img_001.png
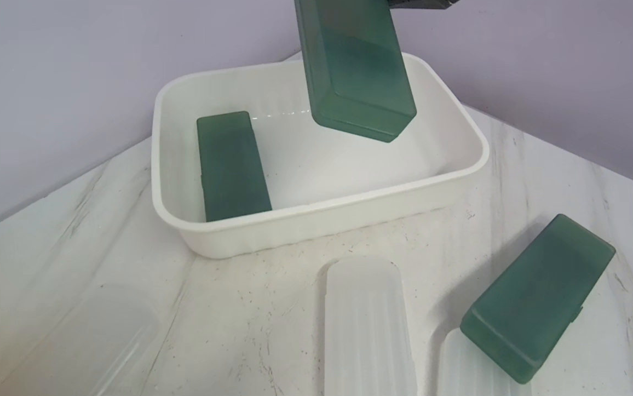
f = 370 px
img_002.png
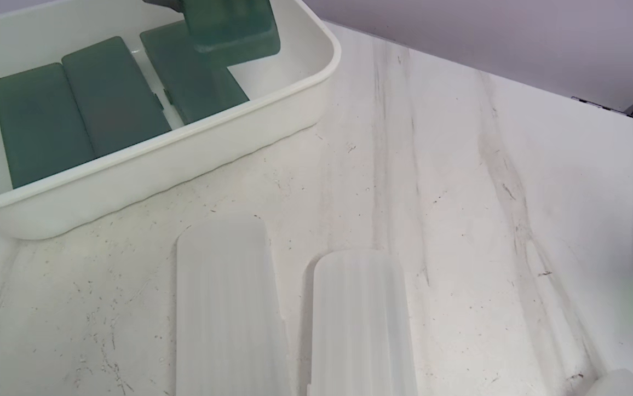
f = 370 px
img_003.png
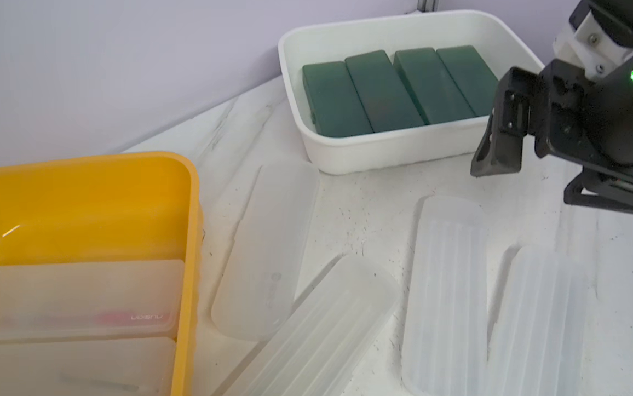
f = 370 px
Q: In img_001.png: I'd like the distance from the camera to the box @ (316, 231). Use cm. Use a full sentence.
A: The box @ (316, 231) sits 39.8 centimeters from the camera.
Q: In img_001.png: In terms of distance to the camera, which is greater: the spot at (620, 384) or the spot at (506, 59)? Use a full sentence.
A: When the spot at (620, 384) and the spot at (506, 59) are compared by camera distance, the farther is the spot at (506, 59).
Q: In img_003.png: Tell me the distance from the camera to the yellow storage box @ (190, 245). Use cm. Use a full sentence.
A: The depth at the yellow storage box @ (190, 245) is 34.8 centimeters.
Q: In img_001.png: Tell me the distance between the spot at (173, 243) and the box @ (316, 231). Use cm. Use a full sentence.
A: The real-world distance between the spot at (173, 243) and the box @ (316, 231) is approximately 15.5 centimeters.
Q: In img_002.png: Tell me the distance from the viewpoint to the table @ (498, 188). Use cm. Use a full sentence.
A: Seen from the camera, the table @ (498, 188) lies at a depth of 36.1 centimeters.
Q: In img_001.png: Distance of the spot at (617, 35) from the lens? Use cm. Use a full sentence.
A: The distance between the lens and the spot at (617, 35) is 45.2 centimeters.
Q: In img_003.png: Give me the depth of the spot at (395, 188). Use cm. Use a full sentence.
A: Looking through the camera, the spot at (395, 188) is about 46.5 centimeters away.
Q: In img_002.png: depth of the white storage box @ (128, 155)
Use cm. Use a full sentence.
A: The estimated depth of the white storage box @ (128, 155) from the camera is 31.3 centimeters.
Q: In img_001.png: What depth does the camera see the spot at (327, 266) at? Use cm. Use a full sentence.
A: The depth of the spot at (327, 266) is 39.0 centimeters.
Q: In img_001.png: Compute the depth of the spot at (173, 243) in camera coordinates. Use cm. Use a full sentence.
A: The estimated depth of the spot at (173, 243) from the camera is 41.9 centimeters.
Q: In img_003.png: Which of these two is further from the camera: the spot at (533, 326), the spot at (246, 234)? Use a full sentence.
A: Of the spot at (533, 326) and the spot at (246, 234), the one sitting further away is the spot at (246, 234).
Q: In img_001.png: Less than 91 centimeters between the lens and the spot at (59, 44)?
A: Yes.
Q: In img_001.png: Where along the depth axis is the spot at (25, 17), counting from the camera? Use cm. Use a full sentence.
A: The spot at (25, 17) appears at a camera distance of 42.2 centimeters.
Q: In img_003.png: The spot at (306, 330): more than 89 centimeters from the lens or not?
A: No.
